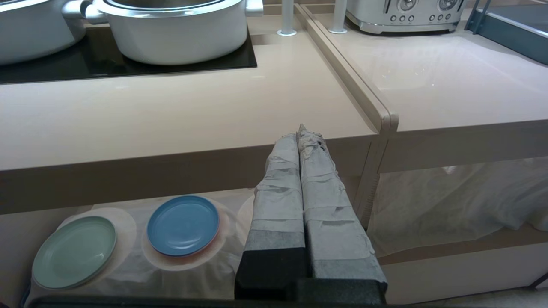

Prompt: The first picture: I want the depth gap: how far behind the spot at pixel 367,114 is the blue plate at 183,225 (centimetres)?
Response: roughly 31.8 centimeters

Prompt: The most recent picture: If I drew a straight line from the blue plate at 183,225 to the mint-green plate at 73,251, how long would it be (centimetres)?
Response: roughly 28.2 centimeters

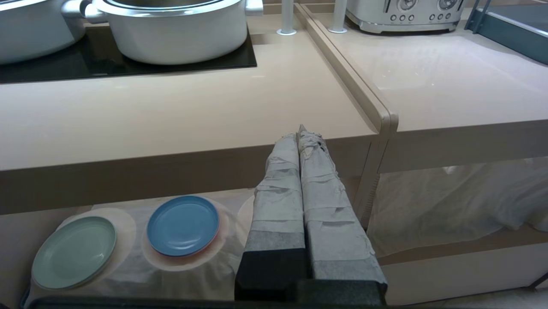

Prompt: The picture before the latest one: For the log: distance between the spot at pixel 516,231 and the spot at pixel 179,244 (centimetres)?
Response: roughly 100.5 centimeters

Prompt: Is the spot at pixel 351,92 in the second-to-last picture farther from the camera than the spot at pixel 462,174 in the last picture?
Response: no

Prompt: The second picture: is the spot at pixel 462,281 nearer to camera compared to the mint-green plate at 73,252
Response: no

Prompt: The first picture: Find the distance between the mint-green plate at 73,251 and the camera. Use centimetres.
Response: roughly 72.0 centimeters

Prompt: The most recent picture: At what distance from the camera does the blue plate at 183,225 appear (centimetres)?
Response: roughly 77.6 centimeters

